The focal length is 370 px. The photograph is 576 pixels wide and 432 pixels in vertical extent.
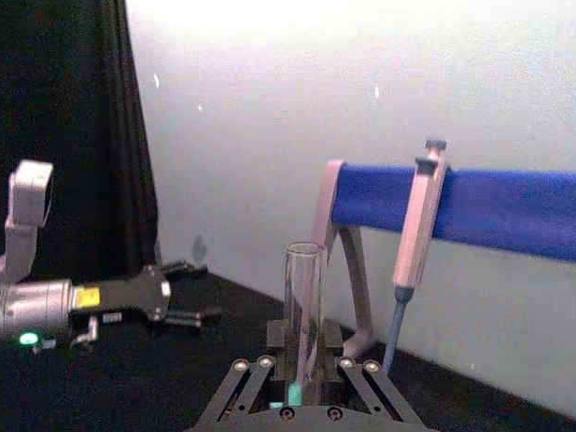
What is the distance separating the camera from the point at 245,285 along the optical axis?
0.790 meters

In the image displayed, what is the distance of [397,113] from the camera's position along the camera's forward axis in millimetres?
488

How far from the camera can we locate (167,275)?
0.445m

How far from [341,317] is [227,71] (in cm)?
51.1

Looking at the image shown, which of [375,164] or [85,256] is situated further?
[85,256]

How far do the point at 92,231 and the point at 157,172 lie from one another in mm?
234

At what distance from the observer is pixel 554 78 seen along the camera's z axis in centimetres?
36.4

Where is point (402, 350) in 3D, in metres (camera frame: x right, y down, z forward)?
(0.167, 0.195, 0.533)

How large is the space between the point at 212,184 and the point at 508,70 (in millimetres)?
595

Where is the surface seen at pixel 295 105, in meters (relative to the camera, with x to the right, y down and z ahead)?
(0.012, -0.184, 0.611)

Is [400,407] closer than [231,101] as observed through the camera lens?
Yes

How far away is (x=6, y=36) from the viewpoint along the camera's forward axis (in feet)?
2.655

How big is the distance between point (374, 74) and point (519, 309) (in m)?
0.345

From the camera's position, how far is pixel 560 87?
362 millimetres

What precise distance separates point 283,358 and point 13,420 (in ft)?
1.395

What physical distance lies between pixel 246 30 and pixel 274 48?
0.085 m

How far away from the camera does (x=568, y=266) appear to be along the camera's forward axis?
1.254 feet

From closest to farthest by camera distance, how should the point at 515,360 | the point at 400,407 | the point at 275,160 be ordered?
the point at 400,407
the point at 515,360
the point at 275,160

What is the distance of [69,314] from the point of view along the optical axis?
36.2cm

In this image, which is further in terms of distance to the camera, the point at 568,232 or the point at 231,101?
the point at 231,101

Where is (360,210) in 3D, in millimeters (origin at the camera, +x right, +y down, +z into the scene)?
(81, -6, 410)

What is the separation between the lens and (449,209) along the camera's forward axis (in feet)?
1.115

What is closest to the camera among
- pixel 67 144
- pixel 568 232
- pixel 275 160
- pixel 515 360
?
pixel 568 232
